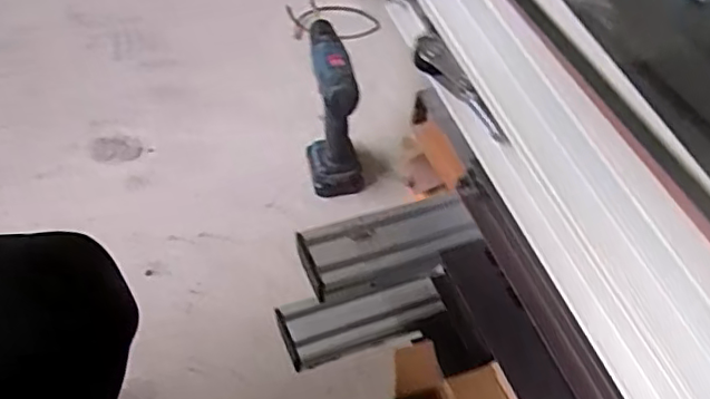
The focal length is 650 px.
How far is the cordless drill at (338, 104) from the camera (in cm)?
89.4
